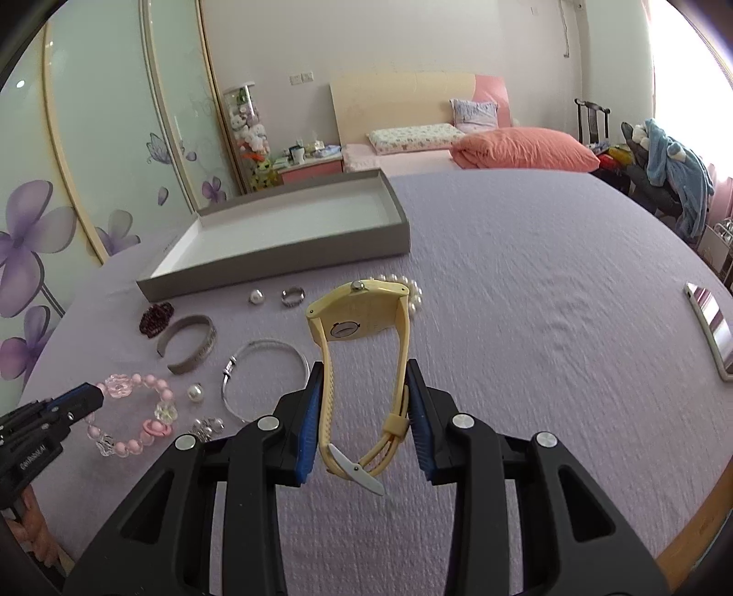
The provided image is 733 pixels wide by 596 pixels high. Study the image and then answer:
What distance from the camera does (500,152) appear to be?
1.015 m

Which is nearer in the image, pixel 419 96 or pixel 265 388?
pixel 265 388

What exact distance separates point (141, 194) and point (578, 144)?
212.7 cm

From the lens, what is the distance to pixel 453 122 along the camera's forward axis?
1910mm

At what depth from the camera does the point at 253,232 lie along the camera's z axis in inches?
14.42

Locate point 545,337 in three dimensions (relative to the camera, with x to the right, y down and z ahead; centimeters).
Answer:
(13.3, 2.9, 17.7)

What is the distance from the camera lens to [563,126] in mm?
1960

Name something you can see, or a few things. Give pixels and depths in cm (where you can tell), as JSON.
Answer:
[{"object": "yellow watch", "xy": [361, 316], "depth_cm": 12.2}, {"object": "pink bead bracelet", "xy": [133, 412]}]

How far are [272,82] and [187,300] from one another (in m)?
2.204

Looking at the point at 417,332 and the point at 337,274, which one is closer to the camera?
the point at 417,332

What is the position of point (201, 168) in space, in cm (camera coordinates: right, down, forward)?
(-104.6, -82.7, 144.5)

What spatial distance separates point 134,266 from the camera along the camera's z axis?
38.6 cm

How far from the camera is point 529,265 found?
0.239 metres

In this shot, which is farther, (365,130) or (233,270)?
(365,130)

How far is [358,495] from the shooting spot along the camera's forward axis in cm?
12.1

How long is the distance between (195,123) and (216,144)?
0.308m

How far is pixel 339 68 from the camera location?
1.627m

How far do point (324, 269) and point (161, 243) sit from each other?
0.392m
